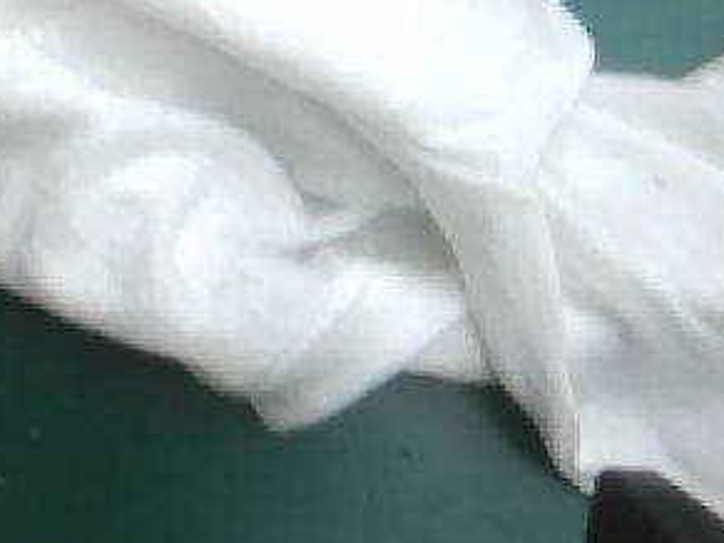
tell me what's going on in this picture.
a bunched-up piece of white material, which looks like cloth, is lying across a dark green surface. it's twisted and folded over itself, with a loose flap hanging down near the middle. part of something black shows at the bottom right corner, probably the gripper.
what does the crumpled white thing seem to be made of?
soft fabric, maybe cotton
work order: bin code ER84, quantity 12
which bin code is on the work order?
ER84
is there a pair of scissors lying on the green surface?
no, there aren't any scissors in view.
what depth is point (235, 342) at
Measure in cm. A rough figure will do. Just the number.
26
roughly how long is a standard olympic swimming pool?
50 metres
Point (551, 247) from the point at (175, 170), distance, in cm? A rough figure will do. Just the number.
9
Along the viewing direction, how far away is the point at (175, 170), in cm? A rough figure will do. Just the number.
28
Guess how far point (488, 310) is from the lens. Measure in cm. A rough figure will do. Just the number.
28
